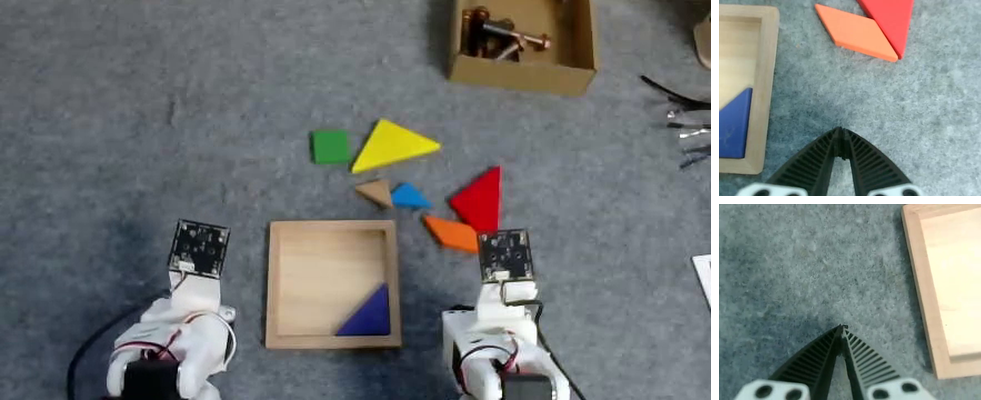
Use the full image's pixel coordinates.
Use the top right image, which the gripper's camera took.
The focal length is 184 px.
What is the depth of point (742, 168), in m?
0.12
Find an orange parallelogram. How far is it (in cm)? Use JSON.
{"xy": [858, 36], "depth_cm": 13.7}
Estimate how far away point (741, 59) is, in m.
0.14
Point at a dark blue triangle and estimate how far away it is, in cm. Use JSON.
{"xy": [733, 127], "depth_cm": 12.4}
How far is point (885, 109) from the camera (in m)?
0.14
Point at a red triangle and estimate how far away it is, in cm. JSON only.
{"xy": [891, 16], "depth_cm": 14.1}
